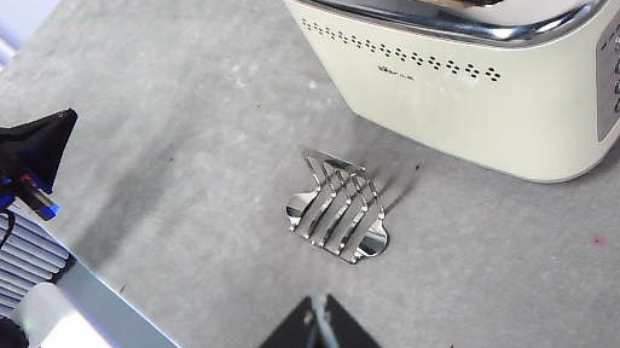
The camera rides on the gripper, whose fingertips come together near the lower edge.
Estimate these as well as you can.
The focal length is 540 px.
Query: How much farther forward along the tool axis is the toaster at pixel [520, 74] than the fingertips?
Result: Only counting the approach direction, the toaster at pixel [520, 74] is forward of the fingertip plane by 8.6 inches.
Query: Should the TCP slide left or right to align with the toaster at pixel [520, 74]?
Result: The lateral correction needed for the toaster at pixel [520, 74] is to the right.
